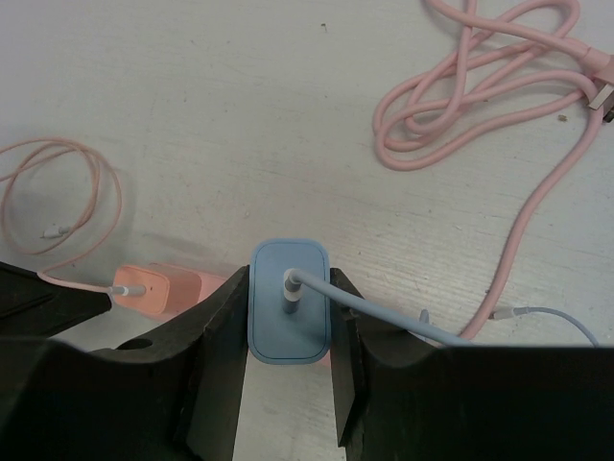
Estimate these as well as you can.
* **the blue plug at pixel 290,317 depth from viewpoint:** 12.1 cm.
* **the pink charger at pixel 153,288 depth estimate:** 24.2 cm.
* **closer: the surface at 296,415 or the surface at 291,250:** The surface at 291,250.
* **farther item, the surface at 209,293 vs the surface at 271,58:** The surface at 271,58.
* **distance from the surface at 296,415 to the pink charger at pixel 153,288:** 14.1 cm.
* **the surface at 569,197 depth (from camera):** 26.7 cm.
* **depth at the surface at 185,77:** 34.9 cm.
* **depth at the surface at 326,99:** 31.7 cm.
